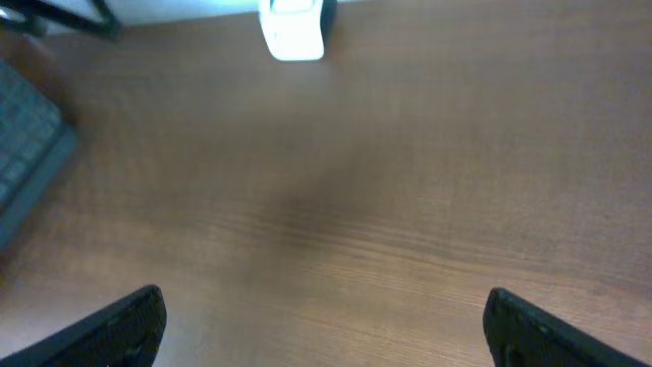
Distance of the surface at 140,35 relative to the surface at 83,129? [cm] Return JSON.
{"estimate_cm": 27.2}

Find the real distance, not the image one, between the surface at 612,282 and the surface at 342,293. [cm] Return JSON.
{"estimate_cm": 22.4}

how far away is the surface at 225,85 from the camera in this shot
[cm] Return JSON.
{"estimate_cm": 54.6}

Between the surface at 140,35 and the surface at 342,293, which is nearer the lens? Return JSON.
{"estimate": "surface at 342,293"}

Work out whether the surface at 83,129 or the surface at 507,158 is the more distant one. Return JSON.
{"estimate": "surface at 83,129"}

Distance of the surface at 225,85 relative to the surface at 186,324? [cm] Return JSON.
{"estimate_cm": 37.0}

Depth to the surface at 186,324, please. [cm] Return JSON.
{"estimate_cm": 34.6}

